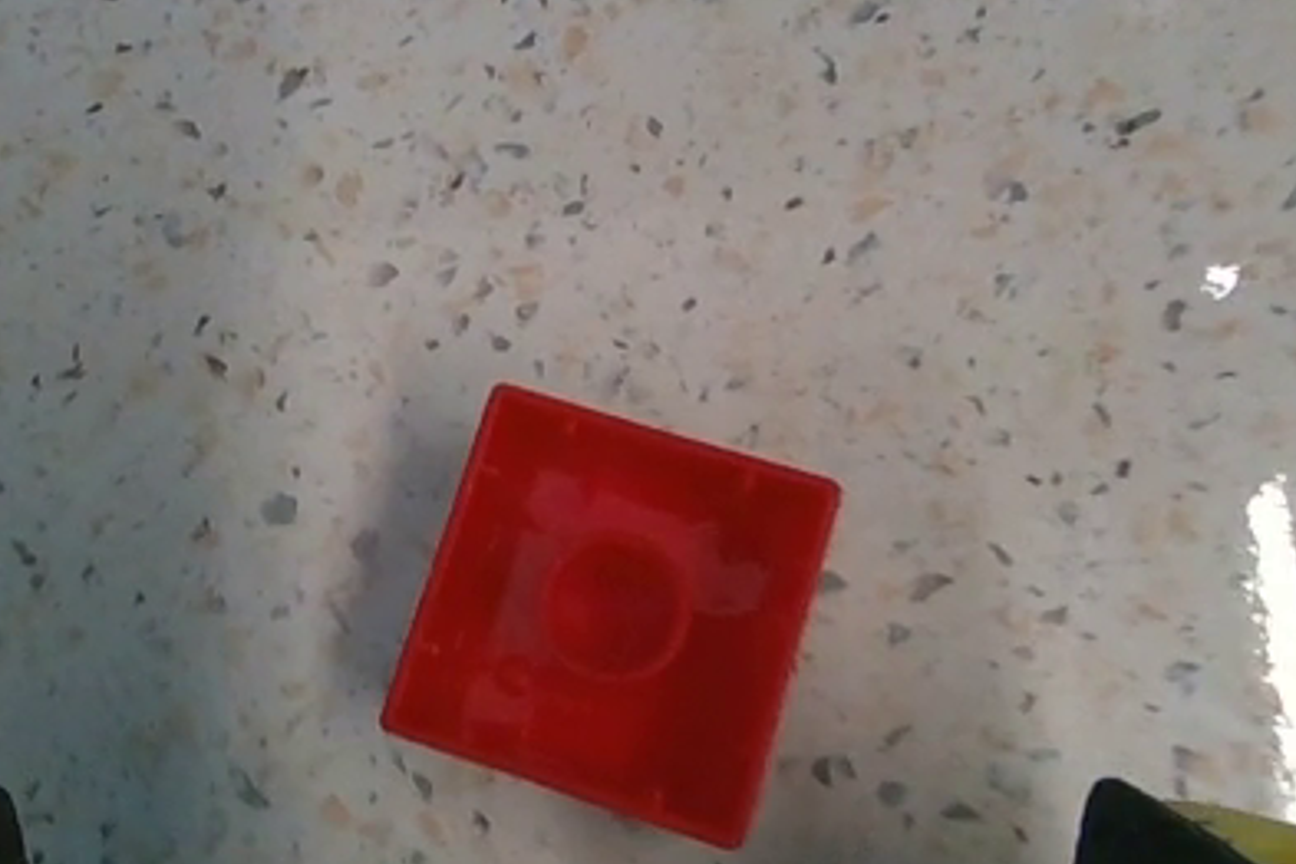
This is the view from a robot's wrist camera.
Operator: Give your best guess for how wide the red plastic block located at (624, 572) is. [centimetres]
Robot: Best guess: 3.1 centimetres.
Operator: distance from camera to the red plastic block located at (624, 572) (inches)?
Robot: Depth: 4.3 inches.
